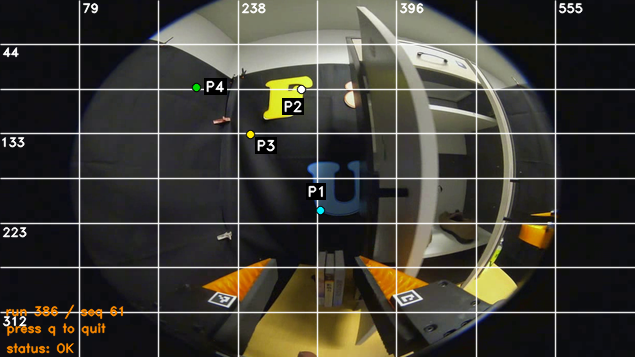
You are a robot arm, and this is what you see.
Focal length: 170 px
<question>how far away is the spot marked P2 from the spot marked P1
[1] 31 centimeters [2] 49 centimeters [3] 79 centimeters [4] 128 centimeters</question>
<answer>[3]</answer>
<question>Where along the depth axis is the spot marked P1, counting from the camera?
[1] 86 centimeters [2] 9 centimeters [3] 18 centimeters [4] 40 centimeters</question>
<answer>[1]</answer>
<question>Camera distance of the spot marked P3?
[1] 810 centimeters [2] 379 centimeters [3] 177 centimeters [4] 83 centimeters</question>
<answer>[4]</answer>
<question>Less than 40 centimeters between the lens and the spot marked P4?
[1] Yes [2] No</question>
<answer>[2]</answer>
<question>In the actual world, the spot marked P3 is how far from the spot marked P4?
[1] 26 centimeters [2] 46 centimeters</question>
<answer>[2]</answer>
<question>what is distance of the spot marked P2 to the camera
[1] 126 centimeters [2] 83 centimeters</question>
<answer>[2]</answer>
